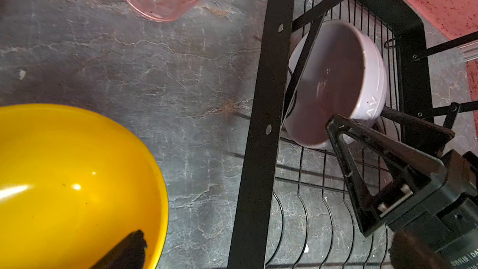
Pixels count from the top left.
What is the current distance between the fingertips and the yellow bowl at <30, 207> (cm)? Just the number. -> 15.3
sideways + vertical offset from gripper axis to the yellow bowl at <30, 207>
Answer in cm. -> left by 14.2, down by 3.3
